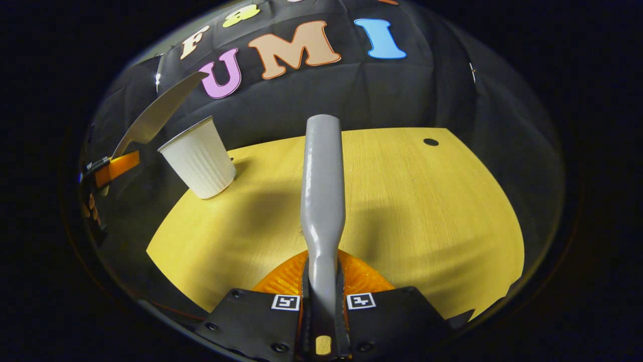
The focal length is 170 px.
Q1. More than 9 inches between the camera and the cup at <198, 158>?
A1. yes

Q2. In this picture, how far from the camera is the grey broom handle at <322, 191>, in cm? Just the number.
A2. 11.0

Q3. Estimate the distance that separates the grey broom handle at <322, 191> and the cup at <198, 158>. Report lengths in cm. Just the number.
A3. 38.3

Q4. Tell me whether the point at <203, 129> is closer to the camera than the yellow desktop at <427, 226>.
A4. no

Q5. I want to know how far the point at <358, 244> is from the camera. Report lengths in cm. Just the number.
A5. 22.5

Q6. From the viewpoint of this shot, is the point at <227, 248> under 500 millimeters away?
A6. yes

